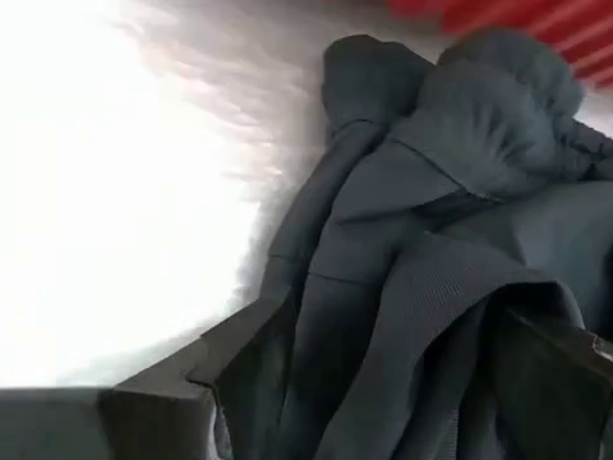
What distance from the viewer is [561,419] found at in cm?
6.5

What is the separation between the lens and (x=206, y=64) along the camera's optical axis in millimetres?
164

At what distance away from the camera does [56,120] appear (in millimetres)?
136

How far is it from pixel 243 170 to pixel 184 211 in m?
0.03

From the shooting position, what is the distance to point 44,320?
0.13 metres

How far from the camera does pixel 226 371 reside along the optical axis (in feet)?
0.21

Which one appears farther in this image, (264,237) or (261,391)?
(264,237)

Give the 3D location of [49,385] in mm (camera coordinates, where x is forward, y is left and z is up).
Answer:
(124, 73, -44)

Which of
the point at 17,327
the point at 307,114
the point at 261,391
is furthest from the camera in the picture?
the point at 307,114

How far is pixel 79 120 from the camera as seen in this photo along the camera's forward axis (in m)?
0.14

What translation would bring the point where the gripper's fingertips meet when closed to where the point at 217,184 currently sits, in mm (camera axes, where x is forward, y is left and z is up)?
(51, 53, 37)

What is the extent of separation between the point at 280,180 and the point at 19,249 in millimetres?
89

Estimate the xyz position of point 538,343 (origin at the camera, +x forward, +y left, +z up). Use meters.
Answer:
(0.071, -0.042, -0.021)

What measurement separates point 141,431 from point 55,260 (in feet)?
0.34

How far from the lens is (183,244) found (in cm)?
14.9

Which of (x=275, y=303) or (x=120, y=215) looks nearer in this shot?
(x=275, y=303)

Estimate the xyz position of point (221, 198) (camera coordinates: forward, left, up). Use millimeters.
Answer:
(158, 31, 12)

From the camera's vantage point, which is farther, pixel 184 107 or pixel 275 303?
pixel 184 107

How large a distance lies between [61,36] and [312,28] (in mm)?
102

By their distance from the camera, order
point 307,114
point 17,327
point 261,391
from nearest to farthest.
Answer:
1. point 261,391
2. point 17,327
3. point 307,114

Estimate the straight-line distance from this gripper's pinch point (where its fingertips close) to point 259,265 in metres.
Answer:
0.07

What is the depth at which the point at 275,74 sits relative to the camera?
0.18 meters

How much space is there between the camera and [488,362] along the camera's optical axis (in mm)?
93

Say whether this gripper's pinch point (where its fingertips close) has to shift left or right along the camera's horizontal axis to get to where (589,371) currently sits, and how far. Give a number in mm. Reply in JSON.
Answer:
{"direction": "right", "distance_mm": 22}

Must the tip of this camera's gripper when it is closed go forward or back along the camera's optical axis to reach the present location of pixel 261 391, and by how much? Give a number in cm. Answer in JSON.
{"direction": "back", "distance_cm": 3.0}

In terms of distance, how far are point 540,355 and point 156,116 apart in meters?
0.14

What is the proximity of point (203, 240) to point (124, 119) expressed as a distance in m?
0.05
